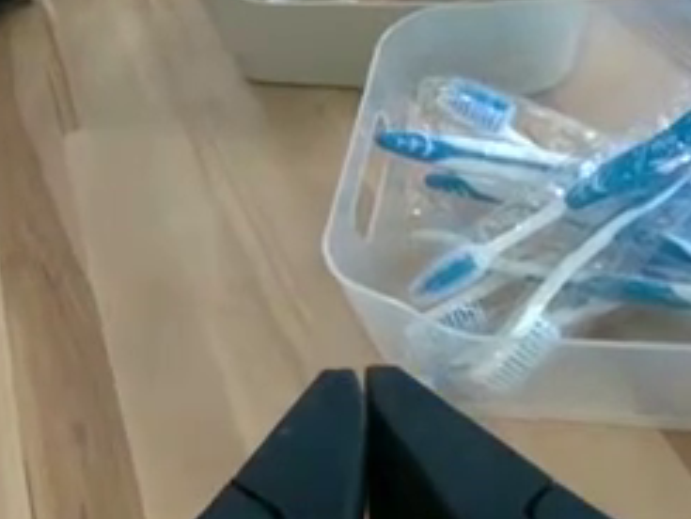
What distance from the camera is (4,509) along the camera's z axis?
351 mm

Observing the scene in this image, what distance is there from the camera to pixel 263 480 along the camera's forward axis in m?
0.074

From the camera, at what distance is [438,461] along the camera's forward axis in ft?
0.260

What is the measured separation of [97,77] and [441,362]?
1.033ft

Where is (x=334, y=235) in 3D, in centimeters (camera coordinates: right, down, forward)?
(-0.4, -0.8, 30.1)

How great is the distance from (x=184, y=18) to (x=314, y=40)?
13.6 cm

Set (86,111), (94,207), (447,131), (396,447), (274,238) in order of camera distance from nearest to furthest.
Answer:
(396,447), (447,131), (274,238), (94,207), (86,111)

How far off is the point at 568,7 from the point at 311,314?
0.157 m

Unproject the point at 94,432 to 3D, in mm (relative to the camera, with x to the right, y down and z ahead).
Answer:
(-102, 70, 366)

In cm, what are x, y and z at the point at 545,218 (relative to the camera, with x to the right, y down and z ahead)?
(6.9, -1.4, 32.3)

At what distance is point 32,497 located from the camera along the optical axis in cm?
35.3

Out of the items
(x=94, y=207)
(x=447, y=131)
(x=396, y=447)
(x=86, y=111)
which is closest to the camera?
(x=396, y=447)

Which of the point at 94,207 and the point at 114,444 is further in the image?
the point at 94,207

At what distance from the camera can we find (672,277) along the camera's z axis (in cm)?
31.2

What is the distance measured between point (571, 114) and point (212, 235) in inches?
6.66

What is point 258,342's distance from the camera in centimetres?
37.8

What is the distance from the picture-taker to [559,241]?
1.061 ft

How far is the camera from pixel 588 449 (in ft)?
1.046

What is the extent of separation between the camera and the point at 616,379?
0.969 feet

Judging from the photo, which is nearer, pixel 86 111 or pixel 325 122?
pixel 325 122

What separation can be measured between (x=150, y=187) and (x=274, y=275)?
0.315 ft

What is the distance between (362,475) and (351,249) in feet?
0.782

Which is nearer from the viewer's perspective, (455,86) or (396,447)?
(396,447)
